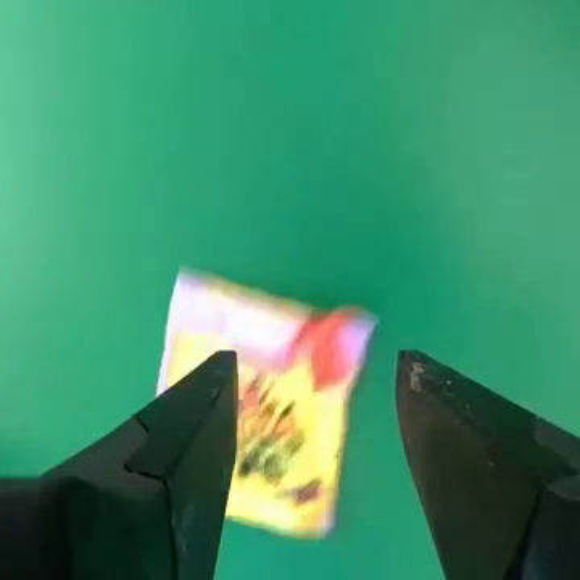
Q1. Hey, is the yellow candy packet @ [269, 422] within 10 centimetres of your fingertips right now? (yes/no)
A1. Yes

